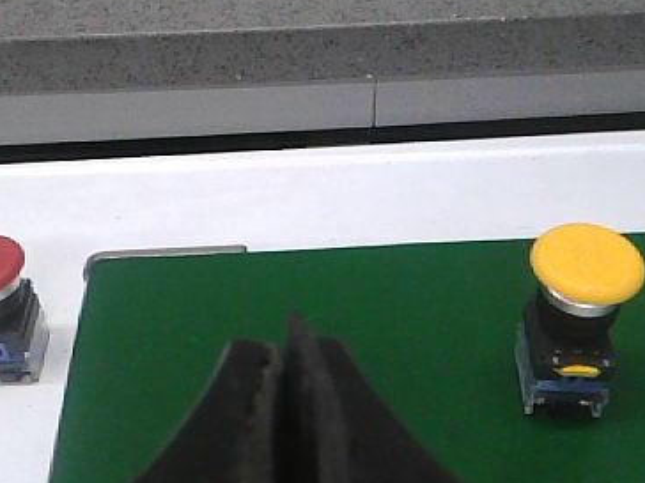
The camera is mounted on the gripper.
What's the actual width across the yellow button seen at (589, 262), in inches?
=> The yellow button seen at (589, 262) is roughly 1.6 inches across.
